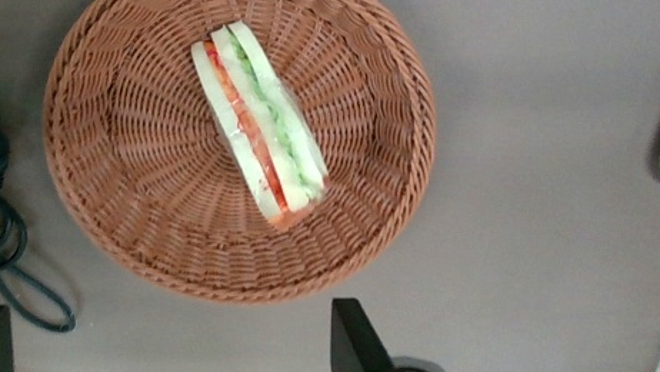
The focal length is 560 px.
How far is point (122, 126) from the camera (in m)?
0.46
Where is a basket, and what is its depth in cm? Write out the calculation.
Pixel: (360, 233)
Edges: (43, 125), (435, 125)
Apparent size = 435 - 43 = 392 px
True size ≈ 29.1 cm
Depth = focal length * true size / apparent size = 560 * 29.1 / 392 = 41.6 cm
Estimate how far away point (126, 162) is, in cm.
47.3
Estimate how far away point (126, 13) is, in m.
0.39
